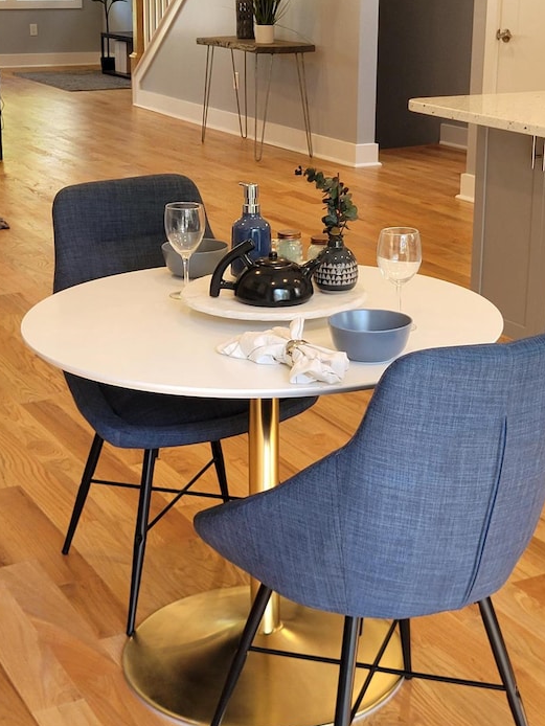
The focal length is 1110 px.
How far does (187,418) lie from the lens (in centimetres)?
225

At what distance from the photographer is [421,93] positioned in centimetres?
896

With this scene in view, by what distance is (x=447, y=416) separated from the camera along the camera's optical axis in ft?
4.64

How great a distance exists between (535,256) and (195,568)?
5.71 feet

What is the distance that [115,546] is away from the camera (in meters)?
2.68

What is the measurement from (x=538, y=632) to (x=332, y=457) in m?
1.02

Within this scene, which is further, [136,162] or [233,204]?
[136,162]

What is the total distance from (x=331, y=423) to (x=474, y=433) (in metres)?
2.01

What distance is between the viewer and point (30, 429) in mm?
3375

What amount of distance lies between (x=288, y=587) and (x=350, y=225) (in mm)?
4489

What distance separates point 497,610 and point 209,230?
3.51 feet

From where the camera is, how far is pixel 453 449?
1.44 metres

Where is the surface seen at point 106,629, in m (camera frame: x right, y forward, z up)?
(-0.35, 2.34, -0.55)

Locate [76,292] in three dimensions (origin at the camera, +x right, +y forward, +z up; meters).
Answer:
(-0.39, 2.22, 0.14)

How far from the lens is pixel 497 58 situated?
6083 mm

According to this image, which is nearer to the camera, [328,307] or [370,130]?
[328,307]

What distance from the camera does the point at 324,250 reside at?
6.72 feet

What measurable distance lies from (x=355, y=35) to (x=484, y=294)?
3.90 m

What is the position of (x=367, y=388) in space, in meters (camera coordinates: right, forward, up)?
(0.15, 1.70, -0.04)

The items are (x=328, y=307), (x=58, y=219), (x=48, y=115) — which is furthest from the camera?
(x=48, y=115)

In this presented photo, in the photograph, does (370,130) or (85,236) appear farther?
(370,130)

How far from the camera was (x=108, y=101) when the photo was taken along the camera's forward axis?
10710 millimetres

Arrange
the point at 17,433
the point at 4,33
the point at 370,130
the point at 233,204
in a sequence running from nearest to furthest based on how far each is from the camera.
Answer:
the point at 17,433, the point at 233,204, the point at 370,130, the point at 4,33
